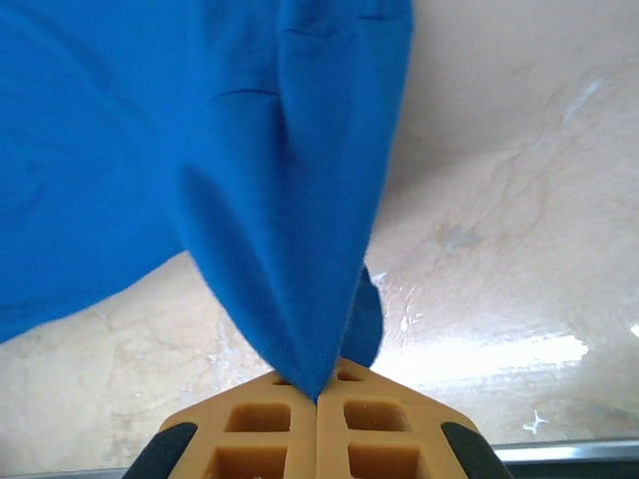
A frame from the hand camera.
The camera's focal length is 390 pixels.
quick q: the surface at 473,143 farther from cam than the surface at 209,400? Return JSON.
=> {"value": true}
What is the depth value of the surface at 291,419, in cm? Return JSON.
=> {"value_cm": 6.6}
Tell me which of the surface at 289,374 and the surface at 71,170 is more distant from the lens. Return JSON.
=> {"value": "surface at 71,170"}
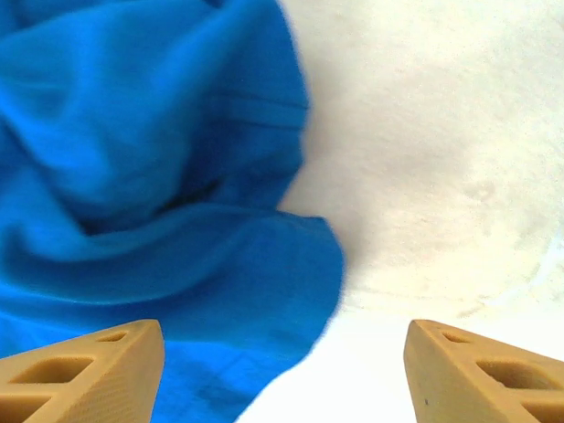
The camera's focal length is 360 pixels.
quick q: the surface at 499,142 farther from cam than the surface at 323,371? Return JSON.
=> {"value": false}
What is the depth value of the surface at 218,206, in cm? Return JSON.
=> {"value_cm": 12.3}
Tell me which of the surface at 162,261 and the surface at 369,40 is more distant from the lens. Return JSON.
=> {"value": "surface at 369,40"}
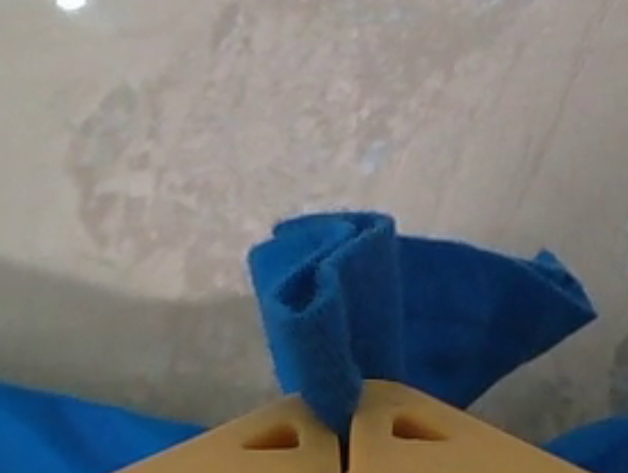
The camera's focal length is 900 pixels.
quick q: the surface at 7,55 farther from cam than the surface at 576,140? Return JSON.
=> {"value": true}
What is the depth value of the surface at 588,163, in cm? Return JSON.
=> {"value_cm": 27.7}
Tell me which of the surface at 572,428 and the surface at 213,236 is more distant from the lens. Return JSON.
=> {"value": "surface at 213,236"}
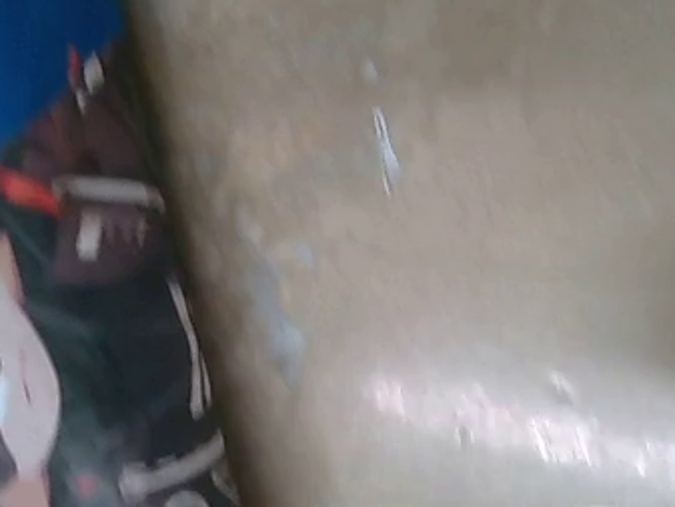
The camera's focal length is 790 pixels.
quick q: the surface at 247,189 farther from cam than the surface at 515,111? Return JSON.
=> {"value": true}
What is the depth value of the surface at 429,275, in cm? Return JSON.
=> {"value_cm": 12.5}
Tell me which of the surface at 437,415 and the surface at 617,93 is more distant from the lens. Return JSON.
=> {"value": "surface at 437,415"}
